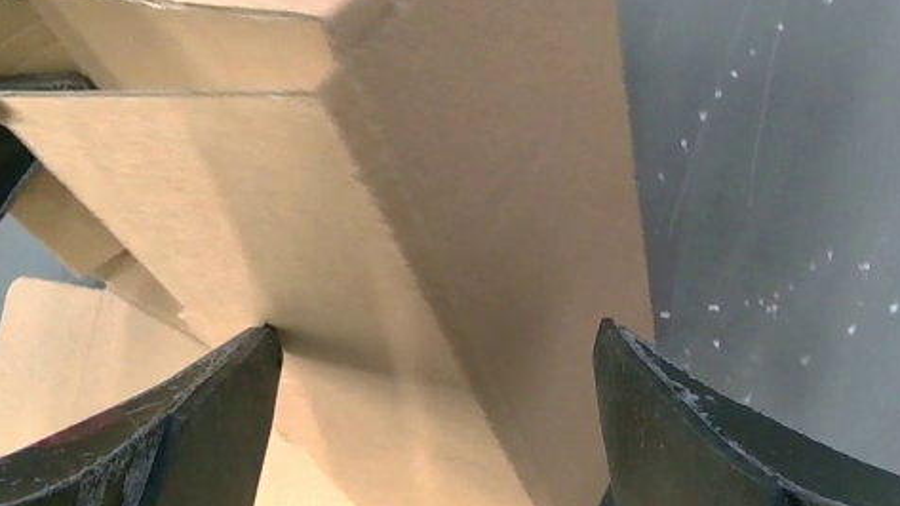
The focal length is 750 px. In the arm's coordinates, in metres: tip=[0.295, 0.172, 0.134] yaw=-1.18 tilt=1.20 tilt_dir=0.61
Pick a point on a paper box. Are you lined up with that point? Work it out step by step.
Paper box: at (351, 134)
Going straight down, the gripper lands at: (435, 341)
Error right in the image ≈ 0.020 m, ignoring height (the point only appears left of the landing spot because of the viewpoint)
Error up in the image ≈ 0.018 m
Image right, in the arm's axes = (cos(yaw), sin(yaw)) = (cos(-1.18), sin(-1.18)) = (0.381, -0.925)
Image up, in the arm's axes = (-sin(yaw), cos(yaw)) = (0.925, 0.381)
Move = error right × image right + error up × image up = 0.020 × (0.381, -0.925) + 0.018 × (0.925, 0.381) = (0.024, -0.012) m
New position = tip + move = (0.295, 0.172) + (0.024, -0.012) = (0.319, 0.160) m
Length of the move = √(0.024² + (-0.012)²) = 0.027 m
Lined up (within 0.02 m)? 0.027 ≥ 0.02, so no
